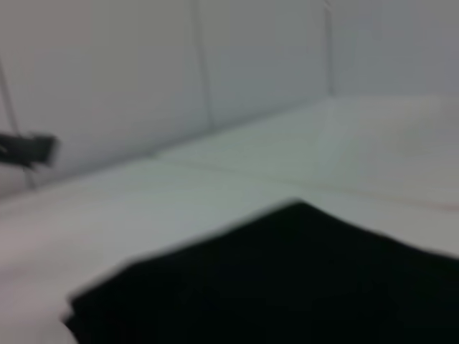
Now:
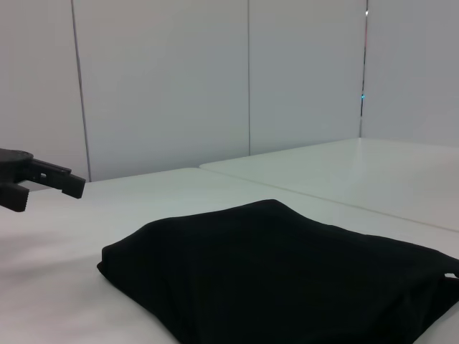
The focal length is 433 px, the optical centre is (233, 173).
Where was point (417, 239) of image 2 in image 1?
[383, 216]
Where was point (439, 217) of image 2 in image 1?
[408, 182]
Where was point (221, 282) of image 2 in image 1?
[146, 322]
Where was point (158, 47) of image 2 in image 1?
[77, 19]
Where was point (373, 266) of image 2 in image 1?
[331, 268]
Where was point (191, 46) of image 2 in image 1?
[116, 12]
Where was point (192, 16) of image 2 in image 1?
out of view
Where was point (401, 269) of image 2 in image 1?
[364, 268]
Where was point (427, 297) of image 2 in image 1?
[395, 308]
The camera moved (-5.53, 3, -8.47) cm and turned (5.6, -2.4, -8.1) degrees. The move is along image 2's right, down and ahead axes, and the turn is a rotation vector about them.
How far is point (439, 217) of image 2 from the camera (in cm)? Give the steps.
In image 1: (408, 182)
Lens distortion: small
Without the rotation = (408, 182) rotated by (-5.6, 2.4, 8.1) degrees = (425, 252)
Disparity in y = 252 - 217 = 35 px
Pixels from centre = 252 - 173 = 79 px
Depth = (focal length × move down - pixels from centre × move ahead) / disparity = (433 × 3 - 79 × (-8.47)) / 35 = (1299 - (-669.13)) / 35 = 1968.13 / 35 = 56.2 cm
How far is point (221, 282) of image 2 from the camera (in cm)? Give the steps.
In image 1: (146, 322)
Lens distortion: small
Without the rotation = (146, 322) rotated by (-5.6, 2.4, 8.1) degrees = (138, 356)
Disparity in x = 138 - 221 = -83 px
Pixels from centre = 138 - 233 = -95 px
Depth = (focal length × move right - pixels from centre × move ahead) / disparity = (433 × (-5.53) - (-95) × (-8.47)) / (-83) = (-2394.49 - 804.65) / (-83) = -3199.14 / (-83) = 38.5 cm
